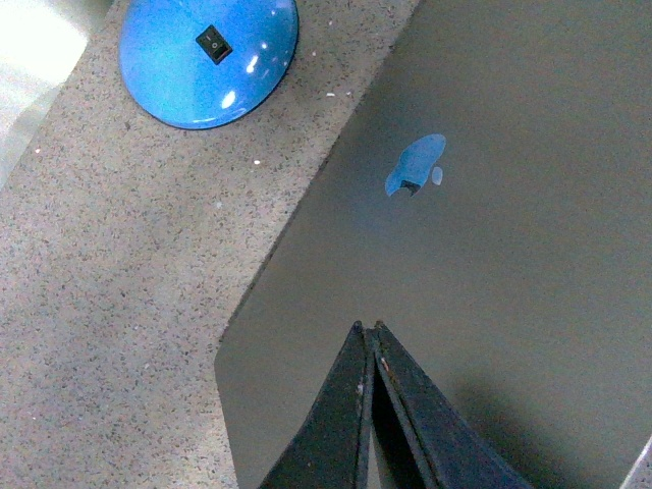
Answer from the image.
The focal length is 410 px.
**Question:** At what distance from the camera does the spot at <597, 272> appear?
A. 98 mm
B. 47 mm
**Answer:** A

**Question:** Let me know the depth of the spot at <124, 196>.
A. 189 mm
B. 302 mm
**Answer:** B

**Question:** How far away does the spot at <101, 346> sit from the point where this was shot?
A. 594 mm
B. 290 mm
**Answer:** B

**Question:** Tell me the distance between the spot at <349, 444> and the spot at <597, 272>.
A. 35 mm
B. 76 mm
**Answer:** B

